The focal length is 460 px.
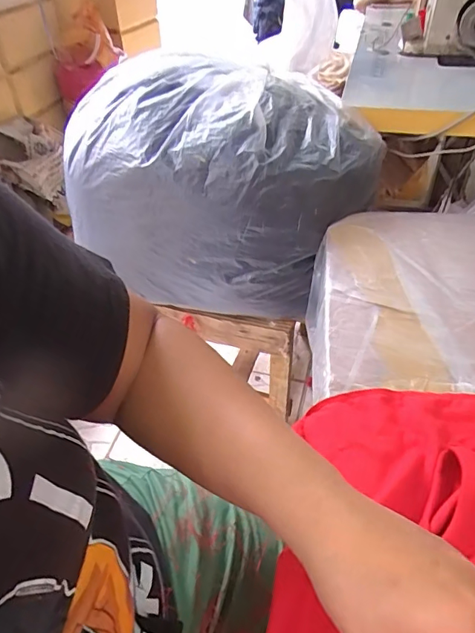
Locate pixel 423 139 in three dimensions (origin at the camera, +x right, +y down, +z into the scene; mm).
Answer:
(284, -271, 704)

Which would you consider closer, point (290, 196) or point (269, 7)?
point (290, 196)

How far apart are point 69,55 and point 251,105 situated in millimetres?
1178

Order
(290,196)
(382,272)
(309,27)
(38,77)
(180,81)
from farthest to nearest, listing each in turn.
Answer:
(38,77)
(309,27)
(180,81)
(290,196)
(382,272)

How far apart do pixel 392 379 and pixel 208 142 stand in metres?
0.406

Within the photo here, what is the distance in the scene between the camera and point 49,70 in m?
1.494

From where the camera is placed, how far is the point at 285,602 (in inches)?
11.86

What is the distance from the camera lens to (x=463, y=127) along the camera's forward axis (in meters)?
0.661

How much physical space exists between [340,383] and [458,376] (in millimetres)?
118

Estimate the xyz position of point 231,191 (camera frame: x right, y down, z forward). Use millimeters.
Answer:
(-9, -174, 637)

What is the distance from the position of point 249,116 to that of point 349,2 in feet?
3.642

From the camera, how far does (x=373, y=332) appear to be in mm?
493

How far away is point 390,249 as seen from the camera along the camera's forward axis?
2.011 ft

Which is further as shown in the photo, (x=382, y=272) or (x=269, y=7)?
(x=269, y=7)

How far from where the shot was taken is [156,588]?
0.327m

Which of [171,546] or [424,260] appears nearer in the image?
[171,546]

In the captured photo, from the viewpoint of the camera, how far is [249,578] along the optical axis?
450 mm

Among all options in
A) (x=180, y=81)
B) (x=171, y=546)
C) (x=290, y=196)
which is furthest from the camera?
(x=180, y=81)

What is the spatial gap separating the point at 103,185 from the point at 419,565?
65.4cm

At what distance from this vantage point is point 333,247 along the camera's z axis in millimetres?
607

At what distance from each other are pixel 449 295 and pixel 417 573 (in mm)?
402

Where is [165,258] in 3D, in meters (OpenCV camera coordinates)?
(-0.116, -0.094, 0.739)

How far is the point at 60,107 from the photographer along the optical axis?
1.522 metres
